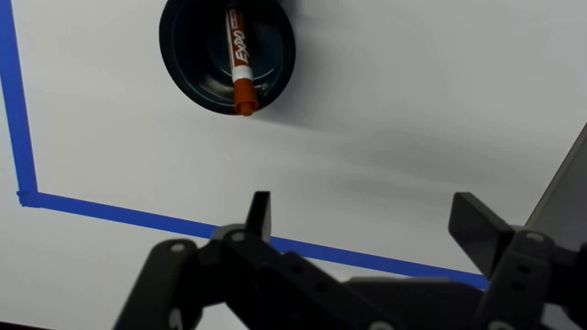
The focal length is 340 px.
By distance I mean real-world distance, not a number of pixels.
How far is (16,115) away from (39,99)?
0.038m

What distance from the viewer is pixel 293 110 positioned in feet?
1.206

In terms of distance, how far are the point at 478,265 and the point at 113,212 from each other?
43.1cm

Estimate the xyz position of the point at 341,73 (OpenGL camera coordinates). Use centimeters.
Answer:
(4.8, 9.7, -34.8)

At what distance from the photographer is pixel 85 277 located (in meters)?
0.491

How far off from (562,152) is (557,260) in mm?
346

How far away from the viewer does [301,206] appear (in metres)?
0.423

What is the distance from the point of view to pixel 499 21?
1.054 ft

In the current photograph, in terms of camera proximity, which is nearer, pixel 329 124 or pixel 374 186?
pixel 329 124

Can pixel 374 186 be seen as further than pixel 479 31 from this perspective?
Yes

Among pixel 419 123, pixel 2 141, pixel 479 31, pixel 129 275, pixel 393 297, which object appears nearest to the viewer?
pixel 393 297

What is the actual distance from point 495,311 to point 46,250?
1.851 ft

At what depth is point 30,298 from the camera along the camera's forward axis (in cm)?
51.4

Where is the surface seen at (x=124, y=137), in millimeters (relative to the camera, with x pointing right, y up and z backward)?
(-197, 34, -388)

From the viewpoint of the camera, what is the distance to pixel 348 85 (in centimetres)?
35.3

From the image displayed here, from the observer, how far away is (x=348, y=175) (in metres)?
0.401

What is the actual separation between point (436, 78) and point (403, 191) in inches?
5.37

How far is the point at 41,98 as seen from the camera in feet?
1.219

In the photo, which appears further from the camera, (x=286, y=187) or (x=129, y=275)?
(x=129, y=275)

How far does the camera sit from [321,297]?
0.081m

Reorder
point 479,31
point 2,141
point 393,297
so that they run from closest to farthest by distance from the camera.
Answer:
1. point 393,297
2. point 479,31
3. point 2,141

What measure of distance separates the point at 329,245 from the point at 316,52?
0.248 metres

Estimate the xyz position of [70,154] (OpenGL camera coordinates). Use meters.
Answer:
(-0.268, 0.015, -0.401)
